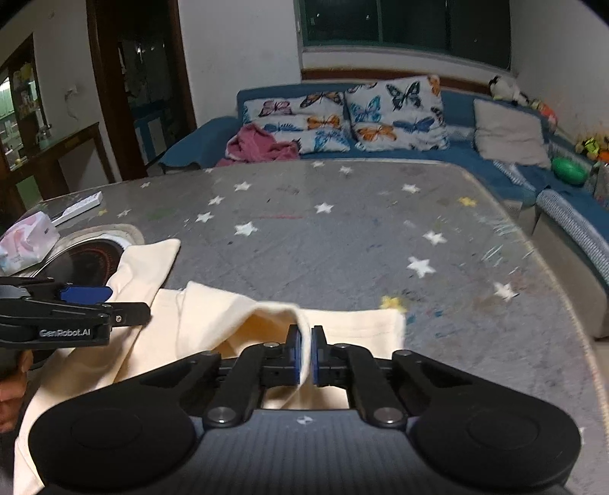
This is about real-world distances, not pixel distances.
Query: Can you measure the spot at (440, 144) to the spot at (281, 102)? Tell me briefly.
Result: Estimated: 1.0 m.
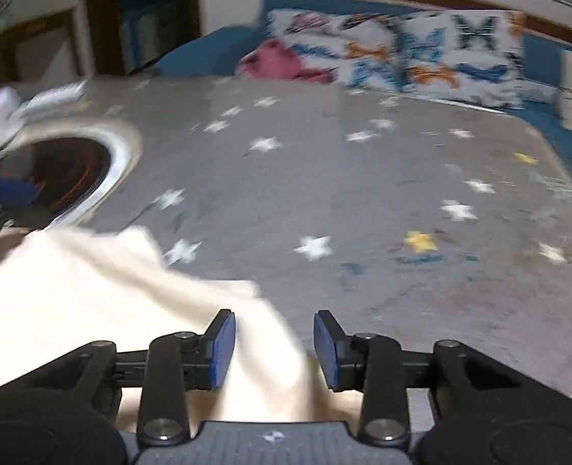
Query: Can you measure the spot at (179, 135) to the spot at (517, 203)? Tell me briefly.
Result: Estimated: 0.3 m.
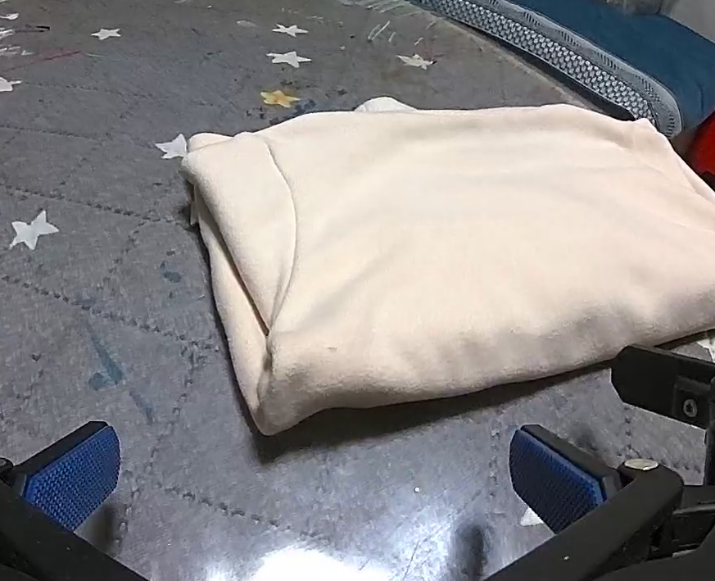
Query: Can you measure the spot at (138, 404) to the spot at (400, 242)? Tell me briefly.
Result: Estimated: 0.1 m.
